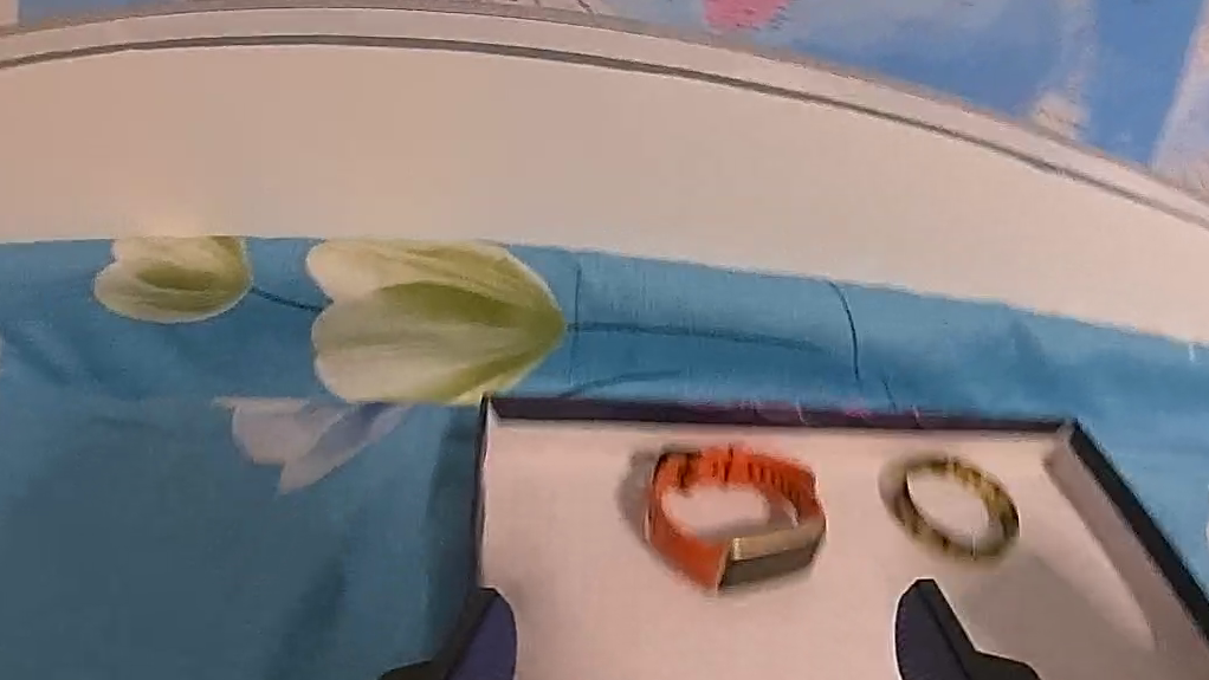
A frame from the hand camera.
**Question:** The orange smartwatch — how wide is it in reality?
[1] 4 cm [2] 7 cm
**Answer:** 2

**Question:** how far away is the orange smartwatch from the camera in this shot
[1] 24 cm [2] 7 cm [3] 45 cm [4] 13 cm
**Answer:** 1

